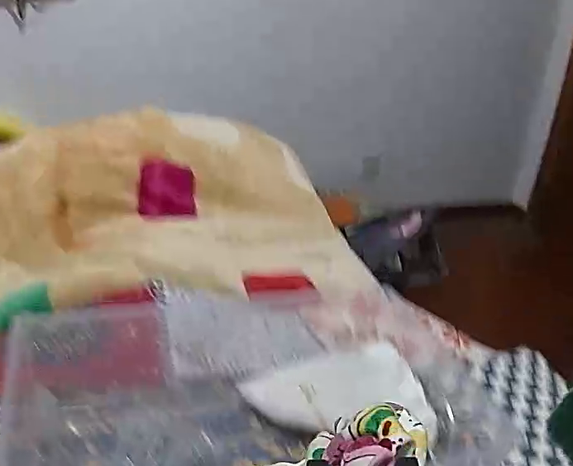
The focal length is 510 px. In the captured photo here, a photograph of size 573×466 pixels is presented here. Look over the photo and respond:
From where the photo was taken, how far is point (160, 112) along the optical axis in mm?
773

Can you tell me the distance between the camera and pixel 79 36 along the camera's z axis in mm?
1268

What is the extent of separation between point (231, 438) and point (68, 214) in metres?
0.44

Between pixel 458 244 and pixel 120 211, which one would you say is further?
pixel 458 244

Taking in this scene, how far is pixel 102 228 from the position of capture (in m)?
0.63

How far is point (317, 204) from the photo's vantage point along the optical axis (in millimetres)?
816

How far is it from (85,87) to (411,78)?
1098mm

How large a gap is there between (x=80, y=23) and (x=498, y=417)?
141.1 cm

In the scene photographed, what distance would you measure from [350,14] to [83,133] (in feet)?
3.74

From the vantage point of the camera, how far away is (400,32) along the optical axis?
1.66 meters

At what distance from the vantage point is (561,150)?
1985 millimetres

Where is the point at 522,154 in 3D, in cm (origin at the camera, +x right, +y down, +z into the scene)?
(106.0, -40.3, 216.3)

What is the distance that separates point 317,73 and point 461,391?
148.6 cm

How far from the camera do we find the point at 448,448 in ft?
0.89

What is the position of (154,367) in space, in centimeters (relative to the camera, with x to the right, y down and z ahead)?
(-8.9, 8.5, 31.9)

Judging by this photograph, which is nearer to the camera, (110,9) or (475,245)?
(110,9)

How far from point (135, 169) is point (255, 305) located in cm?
42.1

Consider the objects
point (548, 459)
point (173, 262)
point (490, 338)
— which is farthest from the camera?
point (490, 338)

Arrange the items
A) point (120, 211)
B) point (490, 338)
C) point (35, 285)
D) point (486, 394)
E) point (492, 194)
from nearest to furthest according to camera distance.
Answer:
point (486, 394)
point (35, 285)
point (120, 211)
point (490, 338)
point (492, 194)

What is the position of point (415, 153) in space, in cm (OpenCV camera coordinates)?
(48.8, -32.0, 192.7)

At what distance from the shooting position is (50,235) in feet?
2.00

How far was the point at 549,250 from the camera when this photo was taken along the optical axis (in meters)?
2.04

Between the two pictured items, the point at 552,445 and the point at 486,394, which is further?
the point at 552,445
